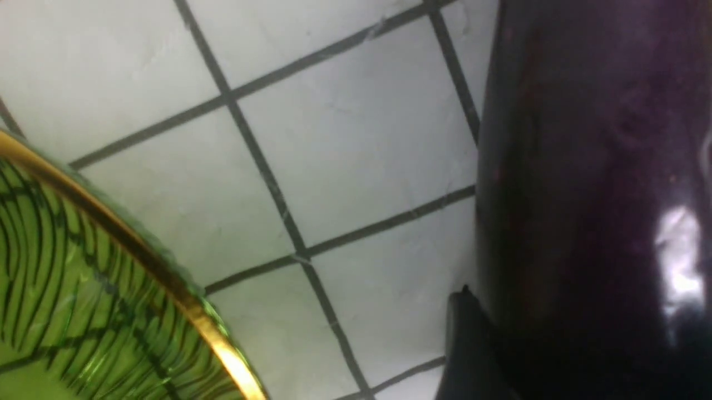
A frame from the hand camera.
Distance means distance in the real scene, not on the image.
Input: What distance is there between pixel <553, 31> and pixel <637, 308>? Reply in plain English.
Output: Around 4.1 cm, point to point.
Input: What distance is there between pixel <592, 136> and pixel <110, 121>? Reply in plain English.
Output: Around 10.6 cm, point to point.
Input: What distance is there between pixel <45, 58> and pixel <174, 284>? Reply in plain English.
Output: Around 6.1 cm, point to point.
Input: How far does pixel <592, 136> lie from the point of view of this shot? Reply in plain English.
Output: Roughly 7.0 cm from the viewpoint.
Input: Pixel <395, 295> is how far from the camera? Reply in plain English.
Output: Around 12.7 cm.
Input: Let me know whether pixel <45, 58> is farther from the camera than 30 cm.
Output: no
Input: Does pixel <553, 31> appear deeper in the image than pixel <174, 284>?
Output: no
